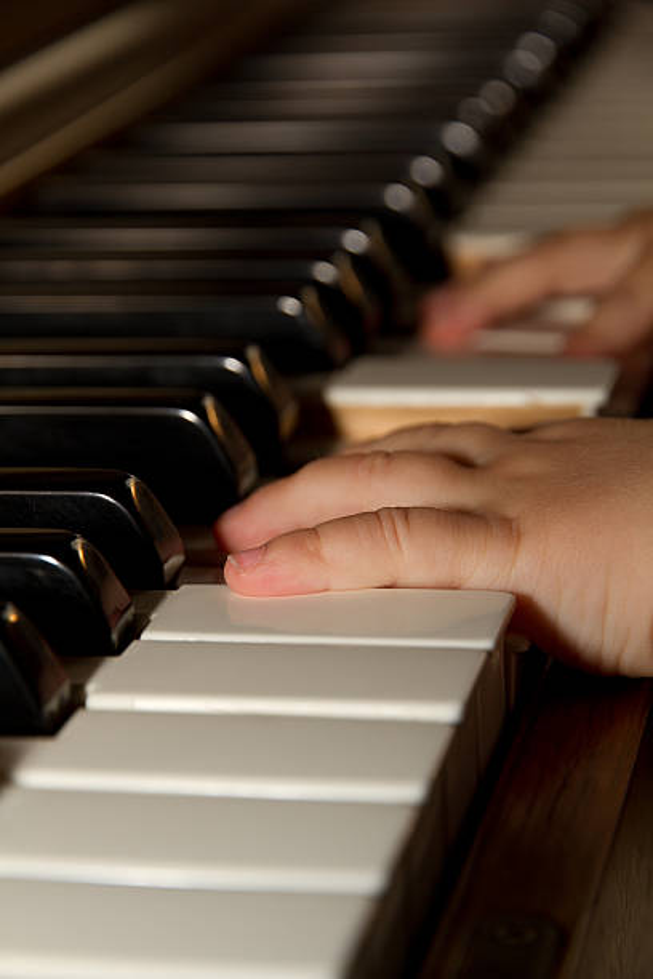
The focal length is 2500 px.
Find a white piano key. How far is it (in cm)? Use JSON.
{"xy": [290, 679], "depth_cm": 36.5}
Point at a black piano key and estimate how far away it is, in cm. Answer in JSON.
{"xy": [293, 136], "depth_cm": 59.5}
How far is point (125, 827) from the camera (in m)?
0.336
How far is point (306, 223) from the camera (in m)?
0.528
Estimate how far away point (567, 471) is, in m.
0.416
